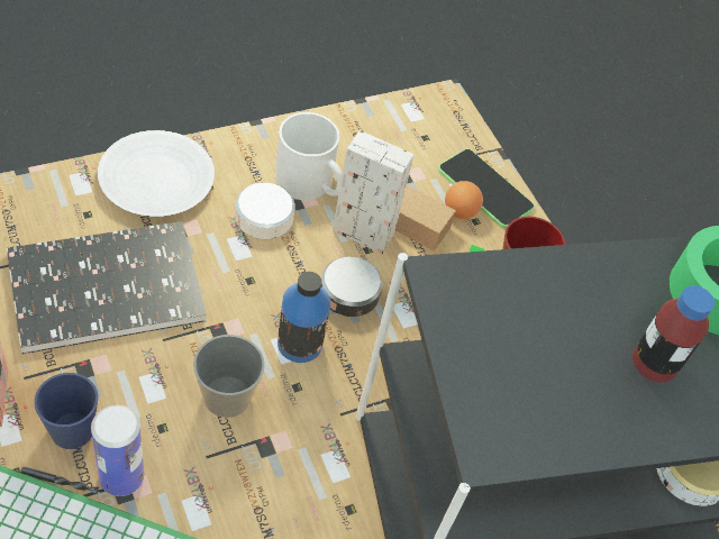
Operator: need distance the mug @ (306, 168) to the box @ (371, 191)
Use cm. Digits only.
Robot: 12
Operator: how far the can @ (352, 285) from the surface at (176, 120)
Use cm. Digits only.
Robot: 118
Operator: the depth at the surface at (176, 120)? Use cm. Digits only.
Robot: 245
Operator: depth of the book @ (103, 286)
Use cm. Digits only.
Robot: 139
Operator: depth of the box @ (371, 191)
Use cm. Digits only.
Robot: 142
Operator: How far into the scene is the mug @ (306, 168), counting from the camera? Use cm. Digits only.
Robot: 149
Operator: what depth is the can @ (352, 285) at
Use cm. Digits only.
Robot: 142
